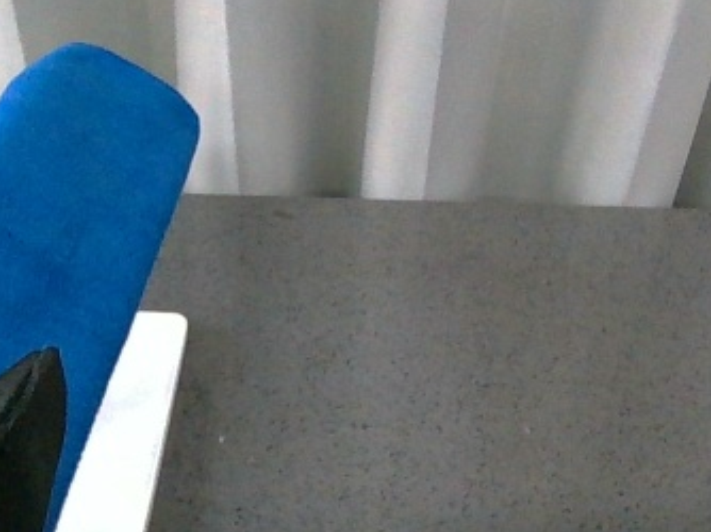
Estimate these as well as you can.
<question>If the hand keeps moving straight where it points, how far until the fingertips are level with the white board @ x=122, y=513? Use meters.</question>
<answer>0.195 m</answer>
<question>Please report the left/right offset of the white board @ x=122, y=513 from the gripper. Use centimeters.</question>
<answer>Left 10.3 cm</answer>
